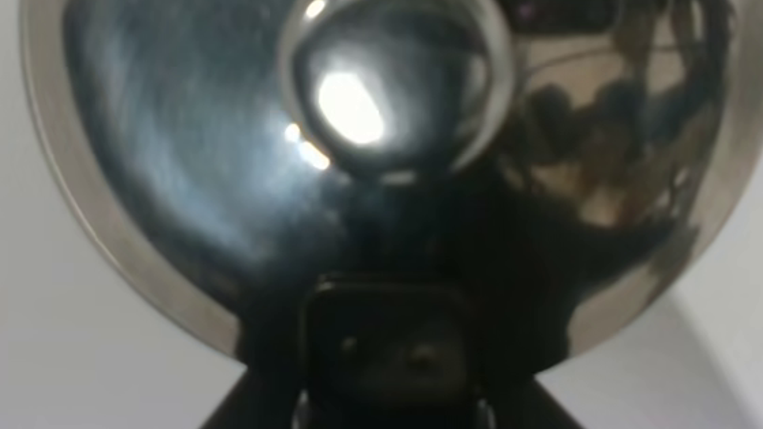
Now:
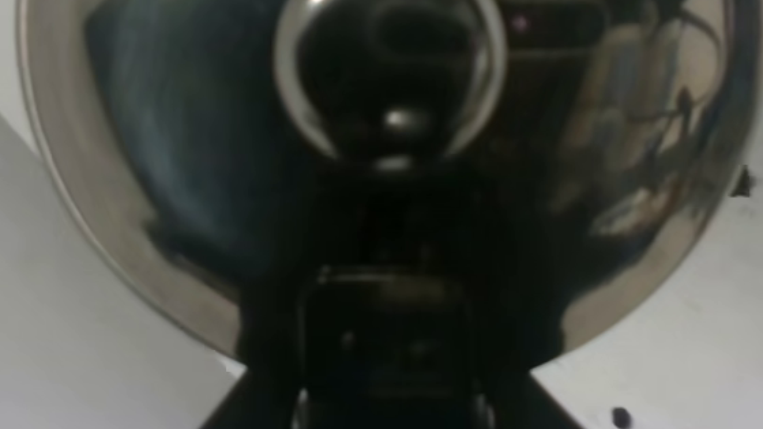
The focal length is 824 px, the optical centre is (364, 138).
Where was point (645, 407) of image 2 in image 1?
out of view
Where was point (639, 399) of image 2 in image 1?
out of view
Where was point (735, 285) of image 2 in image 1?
out of view
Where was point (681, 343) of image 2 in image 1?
out of view
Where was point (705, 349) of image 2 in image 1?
out of view
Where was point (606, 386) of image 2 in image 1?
out of view
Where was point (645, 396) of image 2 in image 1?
out of view
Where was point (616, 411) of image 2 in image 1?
out of view
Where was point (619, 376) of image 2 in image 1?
out of view
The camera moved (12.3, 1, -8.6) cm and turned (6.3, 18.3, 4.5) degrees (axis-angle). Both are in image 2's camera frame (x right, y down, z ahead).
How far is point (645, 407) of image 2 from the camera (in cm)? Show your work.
In image 1: out of view, so can't triangulate
Estimated depth ≈ 28.2 cm
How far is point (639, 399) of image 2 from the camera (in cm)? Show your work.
In image 1: out of view, so can't triangulate
Estimated depth ≈ 28.1 cm
